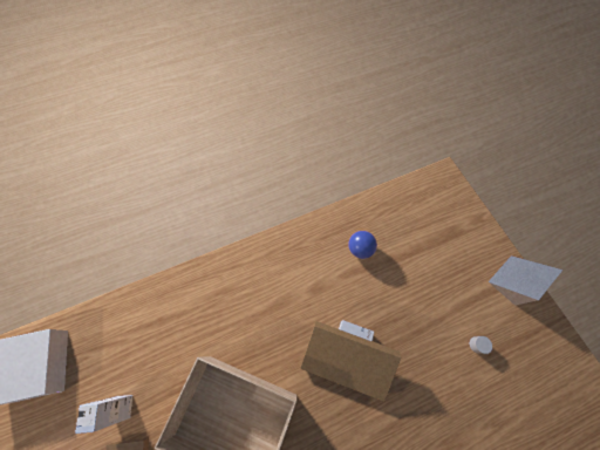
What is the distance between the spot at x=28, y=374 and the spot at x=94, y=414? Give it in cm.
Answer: 17.4
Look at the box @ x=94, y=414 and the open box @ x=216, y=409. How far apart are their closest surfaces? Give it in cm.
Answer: 8.3
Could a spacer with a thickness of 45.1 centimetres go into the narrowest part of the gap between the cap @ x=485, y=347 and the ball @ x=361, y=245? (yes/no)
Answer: No
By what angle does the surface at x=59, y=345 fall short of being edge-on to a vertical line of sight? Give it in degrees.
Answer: 0
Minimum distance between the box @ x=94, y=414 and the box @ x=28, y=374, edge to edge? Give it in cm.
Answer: 9.7
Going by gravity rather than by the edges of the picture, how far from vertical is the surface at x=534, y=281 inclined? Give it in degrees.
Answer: 43
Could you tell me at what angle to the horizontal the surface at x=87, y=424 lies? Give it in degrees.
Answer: 0
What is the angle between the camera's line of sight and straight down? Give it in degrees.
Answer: 22
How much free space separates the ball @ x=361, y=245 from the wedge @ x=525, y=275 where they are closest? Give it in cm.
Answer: 23.7
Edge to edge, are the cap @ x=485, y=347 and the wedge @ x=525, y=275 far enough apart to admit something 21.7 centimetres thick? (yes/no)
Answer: No
